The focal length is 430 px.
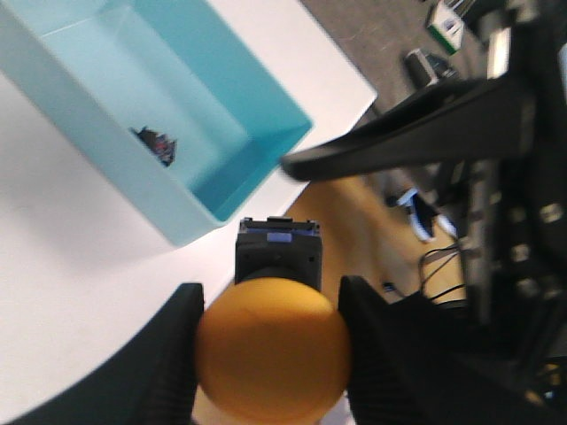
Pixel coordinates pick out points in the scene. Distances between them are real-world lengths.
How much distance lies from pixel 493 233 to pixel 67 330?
0.391 metres

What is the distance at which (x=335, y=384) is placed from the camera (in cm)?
9.8

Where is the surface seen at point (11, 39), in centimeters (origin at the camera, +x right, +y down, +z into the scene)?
(-27.0, -15.2, 43.2)

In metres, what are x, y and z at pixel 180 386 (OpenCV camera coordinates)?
(-0.022, 0.041, 0.093)

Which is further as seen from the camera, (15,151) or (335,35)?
(335,35)

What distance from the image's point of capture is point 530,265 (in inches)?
6.15

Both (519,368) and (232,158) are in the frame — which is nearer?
(519,368)

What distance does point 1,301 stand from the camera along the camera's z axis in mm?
389

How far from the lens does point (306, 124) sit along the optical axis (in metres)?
0.604

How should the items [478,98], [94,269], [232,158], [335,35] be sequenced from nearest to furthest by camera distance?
1. [478,98]
2. [94,269]
3. [232,158]
4. [335,35]

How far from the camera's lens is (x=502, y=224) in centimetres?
16.3

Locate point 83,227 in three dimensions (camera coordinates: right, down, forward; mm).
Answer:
(-210, 36, 459)

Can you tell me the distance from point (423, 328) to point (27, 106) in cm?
47.9

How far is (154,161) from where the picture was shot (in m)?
0.426

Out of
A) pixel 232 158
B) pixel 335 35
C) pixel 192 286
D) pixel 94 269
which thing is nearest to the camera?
pixel 192 286

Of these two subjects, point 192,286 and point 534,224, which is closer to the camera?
point 192,286

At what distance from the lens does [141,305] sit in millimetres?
461

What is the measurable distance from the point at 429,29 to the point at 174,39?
0.940 metres

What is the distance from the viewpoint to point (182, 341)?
95 millimetres

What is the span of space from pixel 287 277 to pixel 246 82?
20.53 inches

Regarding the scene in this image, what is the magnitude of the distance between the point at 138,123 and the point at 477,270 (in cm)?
47.5

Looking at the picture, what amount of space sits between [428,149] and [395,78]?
95.9 centimetres

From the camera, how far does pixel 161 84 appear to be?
59.9 centimetres
